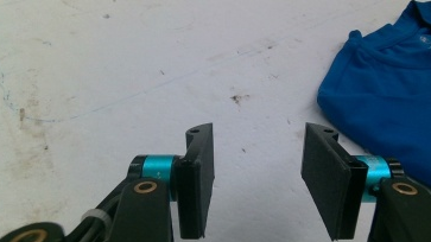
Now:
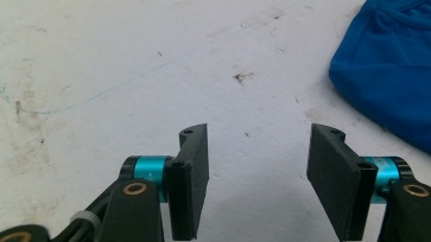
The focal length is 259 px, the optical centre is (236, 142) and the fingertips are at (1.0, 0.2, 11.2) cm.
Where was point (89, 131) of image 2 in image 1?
[93, 140]
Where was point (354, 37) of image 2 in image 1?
[338, 69]
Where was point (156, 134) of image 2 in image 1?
[158, 146]
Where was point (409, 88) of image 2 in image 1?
[386, 115]
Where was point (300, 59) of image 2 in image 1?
[291, 85]
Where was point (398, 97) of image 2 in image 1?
[377, 123]
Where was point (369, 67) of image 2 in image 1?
[352, 95]
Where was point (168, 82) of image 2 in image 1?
[169, 99]
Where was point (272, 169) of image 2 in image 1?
[267, 182]
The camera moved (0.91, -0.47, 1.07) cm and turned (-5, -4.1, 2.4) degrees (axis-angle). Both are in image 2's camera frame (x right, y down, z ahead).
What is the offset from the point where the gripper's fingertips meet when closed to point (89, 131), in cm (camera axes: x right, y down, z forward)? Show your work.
Same point in image 1: (93, 140)
Lens distortion: small
Without the rotation = (93, 140) rotated by (5, 4.1, -2.4) degrees = (115, 123)
Disparity in x = 115 - 89 = 26 px
Pixels from centre = 115 - 236 = -121 px
Depth = (focal length * move right - pixels from centre * move ahead) / disparity = (259 * 0.91 - (-121) * 1.07) / 26 = (235.69 - (-129.47)) / 26 = 365.16 / 26 = 14.0 cm
Right of the camera = (x - centre x) * depth / focal length = (89 - 236) * 14.0 / 259 = -7.9 cm
Down from the camera = (y - centre y) * depth / focal length = (131 - 142) * 14.0 / 259 = -0.6 cm
Offset = (right, down, depth) - fingertips = (-7.9, -0.6, 14.0) - (1.0, 0.2, 11.2) = (-8.9, -0.8, 2.8) cm
Between the fingers? no
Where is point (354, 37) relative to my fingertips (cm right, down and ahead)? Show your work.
Same point in image 1: (338, 69)
Lens distortion: small
Without the rotation = (338, 69) rotated by (5, 4.1, -2.4) degrees = (360, 36)
Disparity in x = 360 - 354 = 6 px, too small to triangulate
Depth ≈ 18.1 cm
Right of the camera = (x - centre x) * depth / focal length = (354 - 236) * 18.1 / 259 = 8.2 cm
Down from the camera = (y - centre y) * depth / focal length = (37 - 142) * 18.1 / 259 = -7.3 cm
Offset = (right, down, depth) - fingertips = (8.2, -7.3, 18.1) - (1.0, 0.2, 11.2) = (7.2, -7.5, 6.9) cm
Between the fingers? no
